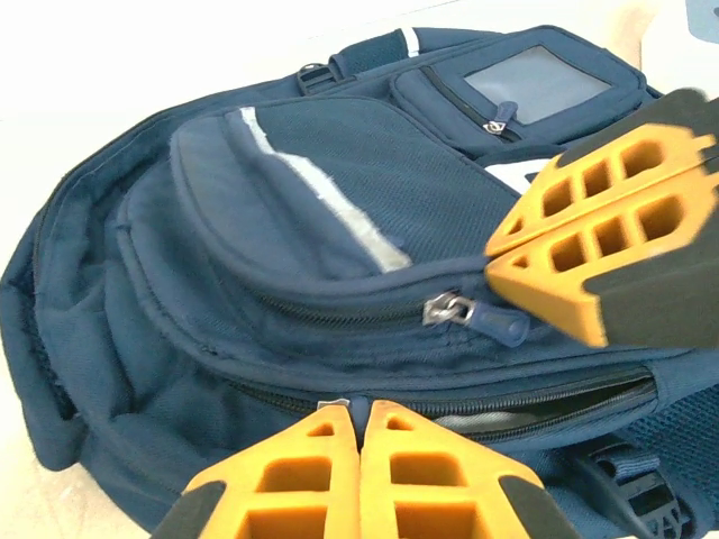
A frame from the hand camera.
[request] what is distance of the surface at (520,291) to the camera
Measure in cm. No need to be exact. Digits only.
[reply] 12
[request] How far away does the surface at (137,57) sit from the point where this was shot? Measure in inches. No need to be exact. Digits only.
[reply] 17
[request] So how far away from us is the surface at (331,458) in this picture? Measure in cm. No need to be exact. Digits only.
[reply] 7
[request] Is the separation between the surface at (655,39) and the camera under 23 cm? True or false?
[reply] false
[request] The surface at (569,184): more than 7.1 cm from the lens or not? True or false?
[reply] true
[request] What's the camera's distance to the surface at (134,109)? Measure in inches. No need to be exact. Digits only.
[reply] 15
